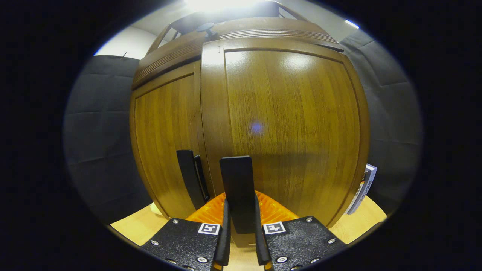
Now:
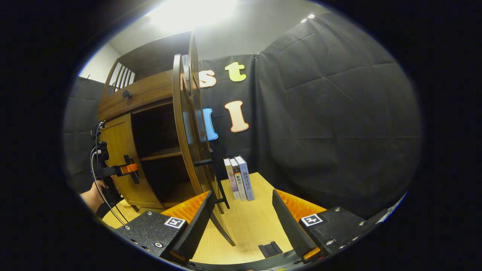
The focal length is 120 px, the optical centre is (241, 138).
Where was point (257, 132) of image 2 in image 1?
hidden
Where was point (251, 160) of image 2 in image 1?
hidden
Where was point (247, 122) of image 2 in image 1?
hidden
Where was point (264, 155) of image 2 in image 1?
hidden
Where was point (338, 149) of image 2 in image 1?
out of view
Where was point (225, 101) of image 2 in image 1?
hidden
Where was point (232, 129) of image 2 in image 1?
hidden
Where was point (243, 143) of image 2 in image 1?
hidden
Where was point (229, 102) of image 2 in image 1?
hidden
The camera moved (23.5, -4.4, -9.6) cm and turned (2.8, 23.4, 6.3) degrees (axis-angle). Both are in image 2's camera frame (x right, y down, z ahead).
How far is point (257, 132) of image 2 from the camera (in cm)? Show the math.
Same point in image 1: hidden, so can't triangulate
Estimated depth ≈ 111.2 cm
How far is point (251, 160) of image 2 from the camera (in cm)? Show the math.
Same point in image 1: hidden, so can't triangulate
Estimated depth ≈ 114.1 cm
